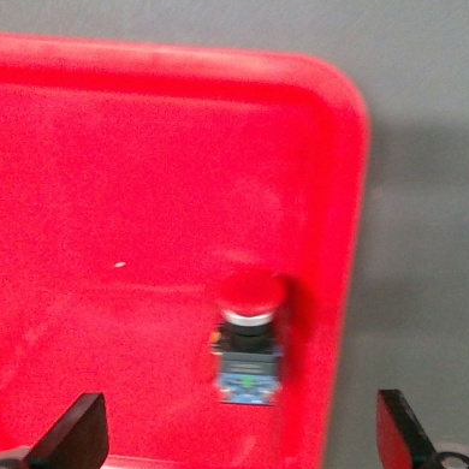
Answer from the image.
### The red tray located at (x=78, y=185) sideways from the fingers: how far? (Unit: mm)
98 mm to the left

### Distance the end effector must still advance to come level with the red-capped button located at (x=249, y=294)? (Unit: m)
Approx. 0.10 m

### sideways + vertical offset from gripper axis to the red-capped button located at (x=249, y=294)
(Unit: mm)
3 mm to the left, then 27 mm up

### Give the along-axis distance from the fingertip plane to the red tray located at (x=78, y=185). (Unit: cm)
Approx. 10 cm

